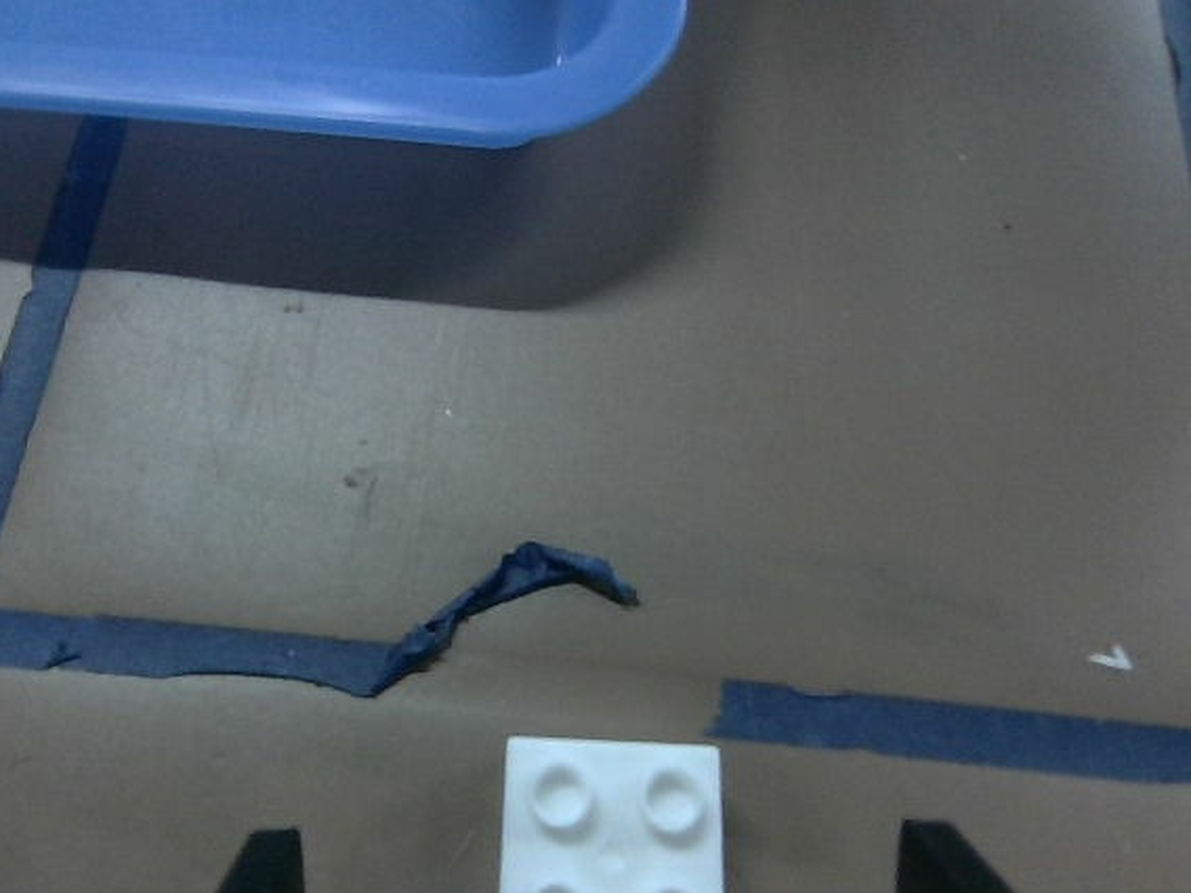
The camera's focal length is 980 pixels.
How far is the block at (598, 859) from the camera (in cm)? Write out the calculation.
True size ~ 3.2 cm
Endpoints: (501, 855), (724, 865)
Apparent size = sqrt((724 - 501)**2 + (865 - 855)**2) = 223 px
Depth = focal length * true size / apparent size = 980 * 3.2 / 223 = 14.1 cm
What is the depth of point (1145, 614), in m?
0.17
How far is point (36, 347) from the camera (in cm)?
19.0
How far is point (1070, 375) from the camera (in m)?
0.19
